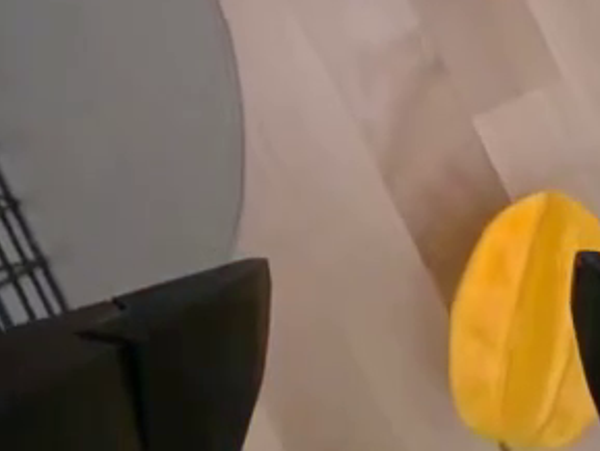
- spatial distance the surface at x=229, y=393 to the yellow star fruit at x=524, y=321: 7.2 inches
- more distant of the yellow star fruit at x=524, y=321 / the surface at x=65, y=86: the surface at x=65, y=86
- farther from viewpoint the surface at x=594, y=44 vs the surface at x=229, y=393: the surface at x=594, y=44
- proximity winner the surface at x=584, y=136 vs the surface at x=571, y=362: the surface at x=571, y=362
